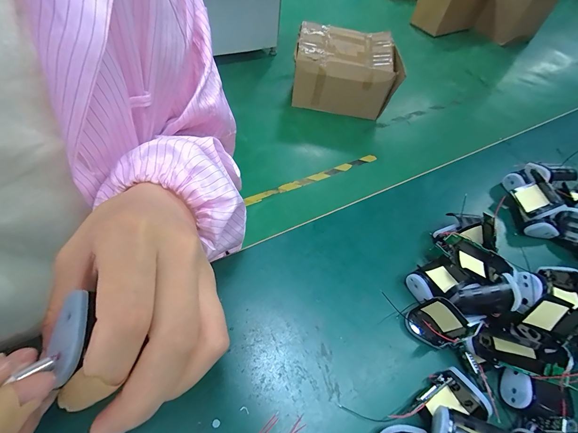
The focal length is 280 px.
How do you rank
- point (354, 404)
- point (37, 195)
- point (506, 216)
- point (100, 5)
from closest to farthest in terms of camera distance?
point (100, 5), point (37, 195), point (354, 404), point (506, 216)

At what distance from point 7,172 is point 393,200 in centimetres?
33.3

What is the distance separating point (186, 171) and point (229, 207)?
1.48 inches

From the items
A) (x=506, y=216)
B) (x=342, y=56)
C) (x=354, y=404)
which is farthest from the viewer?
(x=342, y=56)

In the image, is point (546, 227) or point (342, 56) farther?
point (342, 56)

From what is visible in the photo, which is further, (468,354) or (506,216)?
(506,216)

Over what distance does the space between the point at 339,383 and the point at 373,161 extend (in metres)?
1.364

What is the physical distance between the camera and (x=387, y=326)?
0.814ft

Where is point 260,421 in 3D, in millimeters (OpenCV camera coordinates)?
(-21, 146, 201)

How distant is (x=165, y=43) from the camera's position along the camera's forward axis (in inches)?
8.47

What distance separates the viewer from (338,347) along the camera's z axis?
0.235 meters

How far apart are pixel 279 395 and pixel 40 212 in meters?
0.211

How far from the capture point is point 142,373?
107 mm

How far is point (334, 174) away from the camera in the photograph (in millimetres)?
1406

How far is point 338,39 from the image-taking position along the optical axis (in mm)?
1669

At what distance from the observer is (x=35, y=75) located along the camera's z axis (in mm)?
160

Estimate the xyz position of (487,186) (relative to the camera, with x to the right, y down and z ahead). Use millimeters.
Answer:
(246, -37, 349)

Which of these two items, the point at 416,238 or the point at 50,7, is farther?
the point at 416,238

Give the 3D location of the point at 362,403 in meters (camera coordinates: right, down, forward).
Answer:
(0.055, 0.142, 0.213)

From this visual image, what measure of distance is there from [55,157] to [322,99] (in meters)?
1.563

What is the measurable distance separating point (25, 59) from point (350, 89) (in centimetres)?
162.1

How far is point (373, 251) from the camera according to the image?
0.291 m

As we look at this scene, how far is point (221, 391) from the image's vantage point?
0.687ft
